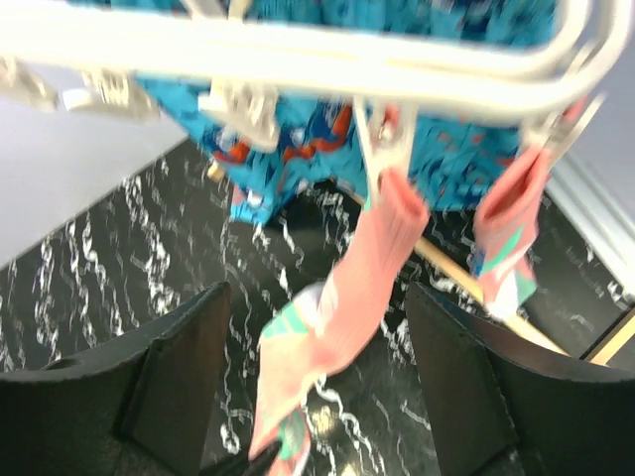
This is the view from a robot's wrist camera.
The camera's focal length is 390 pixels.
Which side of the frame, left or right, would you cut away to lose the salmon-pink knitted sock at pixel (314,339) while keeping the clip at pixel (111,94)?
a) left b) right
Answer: b)
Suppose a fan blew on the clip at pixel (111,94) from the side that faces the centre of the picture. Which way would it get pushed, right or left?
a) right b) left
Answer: b)
